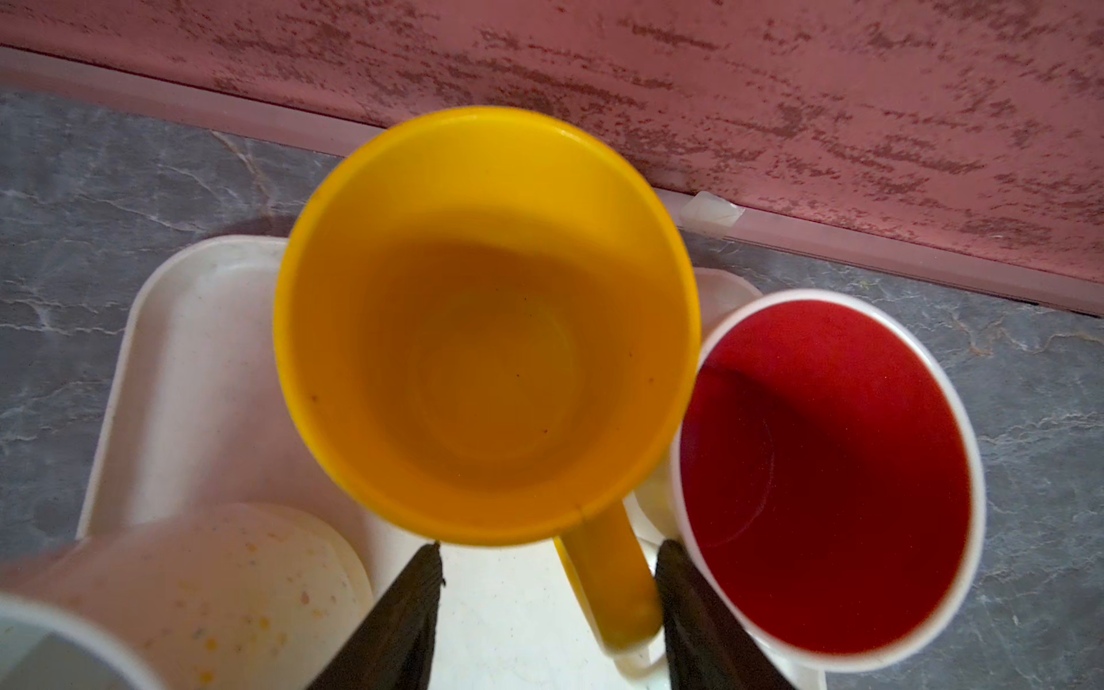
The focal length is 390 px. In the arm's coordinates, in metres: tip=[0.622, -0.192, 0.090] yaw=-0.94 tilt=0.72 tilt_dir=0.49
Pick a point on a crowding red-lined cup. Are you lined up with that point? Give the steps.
Crowding red-lined cup: pixel (824, 478)
Where the gripper would land if lowered straight down: (524, 517)
Offset right in the image: about 0.106 m
Offset up in the image: about 0.014 m
Image right, in the arm's axes = (cos(yaw), sin(yaw)) = (cos(-0.94), sin(-0.94)) = (0.590, -0.808)
Image up, in the arm's axes = (-sin(yaw), cos(yaw)) = (0.808, 0.590)
Move = offset right * image right + offset up * image up = 0.106 * (0.590, -0.808) + 0.014 * (0.808, 0.590) = (0.074, -0.077) m
Goal = tip + move = (0.622, -0.192) + (0.074, -0.077) = (0.696, -0.269) m
Length of the move = sqrt(0.074^2 + (-0.077)^2) = 0.107 m
Lined up (within 0.02 m)? 0.107 >= 0.02, so no
